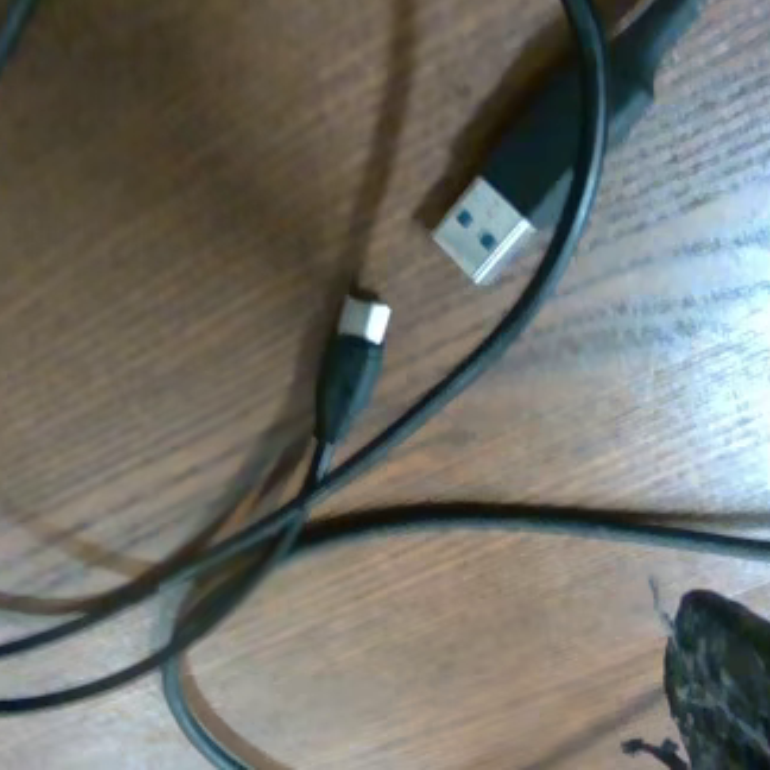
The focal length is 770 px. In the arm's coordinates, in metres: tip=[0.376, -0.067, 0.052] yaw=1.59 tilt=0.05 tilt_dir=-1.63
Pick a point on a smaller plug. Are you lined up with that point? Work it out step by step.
Smaller plug: at (355, 345)
Spot straight below the gripper: (320, 404)
Error right in the image: about 0.006 m
Error up in the image: about 0.012 m
Image right, in the arm's axes = (cos(yaw), sin(yaw)) = (cos(1.59), sin(1.59)) = (-0.019, 1.000)
Image up, in the arm's axes = (-sin(yaw), cos(yaw)) = (-1.000, -0.019)
Move = error right * image right + error up * image up = 0.006 * (-0.019, 1.000) + 0.012 * (-1.000, -0.019) = (-0.012, 0.006) m
Goal = tip + move = (0.376, -0.067) + (-0.012, 0.006) = (0.364, -0.061) m
Length of the move = sqrt((-0.012)^2 + 0.006^2) = 0.013 m
Lined up (within 0.02 m)? 0.013 < 0.02, so yes
